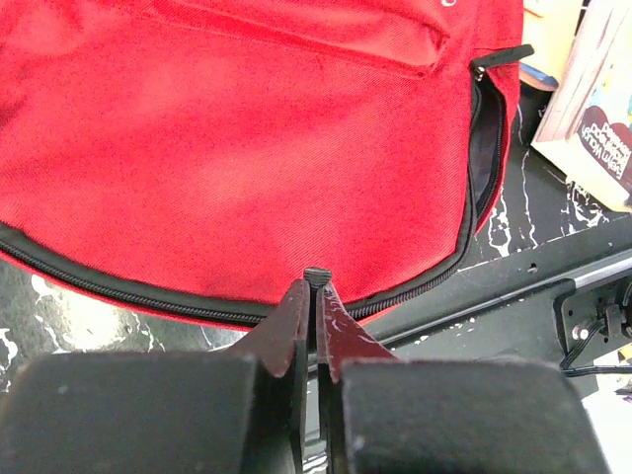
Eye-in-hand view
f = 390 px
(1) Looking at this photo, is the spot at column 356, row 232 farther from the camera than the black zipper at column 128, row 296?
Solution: Yes.
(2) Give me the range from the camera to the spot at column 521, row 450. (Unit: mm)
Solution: Around 30 millimetres.
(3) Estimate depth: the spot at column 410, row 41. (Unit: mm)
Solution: Around 249 millimetres.
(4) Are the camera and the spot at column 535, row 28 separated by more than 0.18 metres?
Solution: Yes.
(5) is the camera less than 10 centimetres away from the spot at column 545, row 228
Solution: No.
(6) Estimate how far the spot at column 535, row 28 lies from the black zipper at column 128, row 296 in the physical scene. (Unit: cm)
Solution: Around 37.0 centimetres.
